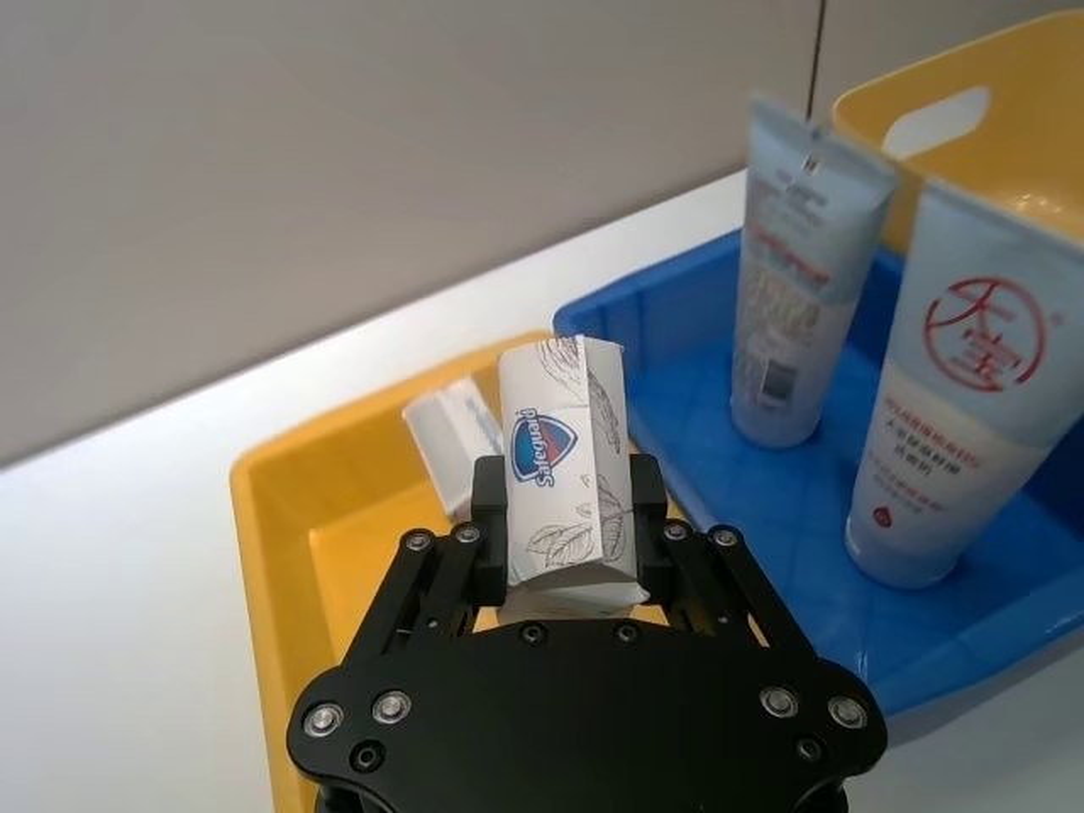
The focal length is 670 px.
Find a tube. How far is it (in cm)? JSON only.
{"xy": [818, 195], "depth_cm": 24.2}
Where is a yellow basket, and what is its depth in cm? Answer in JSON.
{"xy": [984, 117], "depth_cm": 44.3}
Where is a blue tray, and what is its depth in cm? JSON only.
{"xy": [1022, 549], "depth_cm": 31.6}
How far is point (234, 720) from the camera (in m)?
0.318
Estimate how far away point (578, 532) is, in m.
0.151
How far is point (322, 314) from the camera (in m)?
0.475
